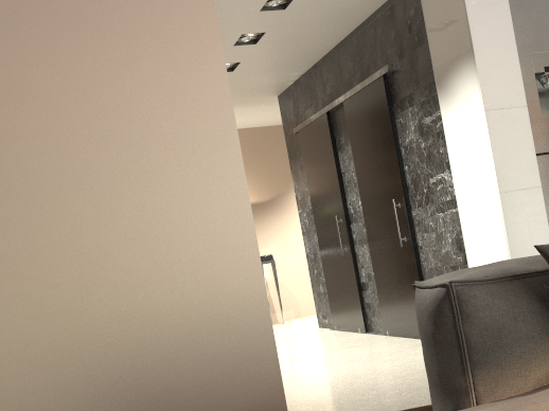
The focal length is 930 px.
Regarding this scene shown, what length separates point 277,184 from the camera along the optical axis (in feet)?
40.2

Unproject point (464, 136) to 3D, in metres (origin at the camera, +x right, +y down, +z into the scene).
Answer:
(1.20, -0.45, 5.84)

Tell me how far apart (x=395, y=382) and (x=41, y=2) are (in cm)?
261

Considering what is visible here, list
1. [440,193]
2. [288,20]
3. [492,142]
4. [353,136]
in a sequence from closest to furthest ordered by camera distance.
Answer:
[492,142] → [440,193] → [288,20] → [353,136]

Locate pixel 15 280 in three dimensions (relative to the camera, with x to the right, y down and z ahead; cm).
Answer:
(-105, 32, 421)

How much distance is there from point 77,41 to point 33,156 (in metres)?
0.54

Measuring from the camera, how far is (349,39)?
7678mm

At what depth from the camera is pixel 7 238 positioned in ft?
13.8

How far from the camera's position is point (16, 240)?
4223mm

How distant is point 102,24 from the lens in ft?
14.4

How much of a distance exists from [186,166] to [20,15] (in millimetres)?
923

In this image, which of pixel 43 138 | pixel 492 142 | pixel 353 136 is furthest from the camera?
pixel 353 136

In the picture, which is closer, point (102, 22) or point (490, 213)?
point (102, 22)

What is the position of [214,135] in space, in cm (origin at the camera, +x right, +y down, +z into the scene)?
(-26, -32, 444)

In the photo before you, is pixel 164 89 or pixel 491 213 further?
pixel 491 213

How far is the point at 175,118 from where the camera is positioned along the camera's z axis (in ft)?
14.5

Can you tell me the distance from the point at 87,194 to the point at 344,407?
162cm

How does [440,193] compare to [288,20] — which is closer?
[440,193]

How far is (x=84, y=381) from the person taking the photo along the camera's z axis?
4.22 meters

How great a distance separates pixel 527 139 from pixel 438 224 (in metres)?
1.08

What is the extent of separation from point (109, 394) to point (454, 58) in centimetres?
298

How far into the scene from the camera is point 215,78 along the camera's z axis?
4.47 meters

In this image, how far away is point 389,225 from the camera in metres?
7.31
